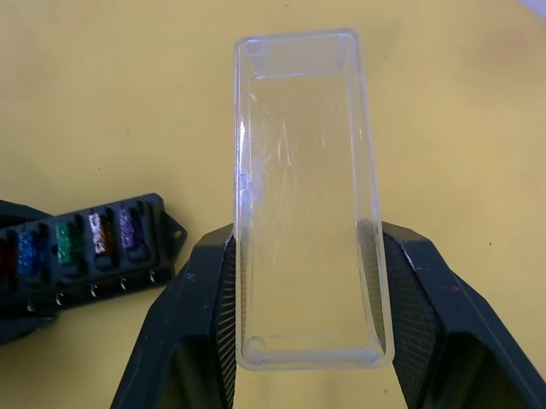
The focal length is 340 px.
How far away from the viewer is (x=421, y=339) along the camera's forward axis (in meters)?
0.063

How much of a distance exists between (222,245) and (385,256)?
4.0cm

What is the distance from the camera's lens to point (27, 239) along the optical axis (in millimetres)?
141

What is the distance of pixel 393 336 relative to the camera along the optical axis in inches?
3.07

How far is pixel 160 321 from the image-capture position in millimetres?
61

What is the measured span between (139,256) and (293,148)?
7.9 cm

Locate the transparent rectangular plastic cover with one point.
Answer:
(303, 188)

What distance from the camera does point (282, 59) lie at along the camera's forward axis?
0.110 m

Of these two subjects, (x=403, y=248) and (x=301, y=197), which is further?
(x=301, y=197)

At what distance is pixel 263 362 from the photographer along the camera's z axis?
0.275ft

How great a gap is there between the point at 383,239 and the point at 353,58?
6.5 cm

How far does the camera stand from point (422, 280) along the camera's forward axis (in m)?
0.065

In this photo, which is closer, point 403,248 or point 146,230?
point 403,248

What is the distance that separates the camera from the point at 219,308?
63 millimetres

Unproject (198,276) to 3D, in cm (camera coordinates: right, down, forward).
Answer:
(-1.5, 1.5, 6.8)

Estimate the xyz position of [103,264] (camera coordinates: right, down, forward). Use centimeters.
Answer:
(-7.0, 2.6, 13.9)
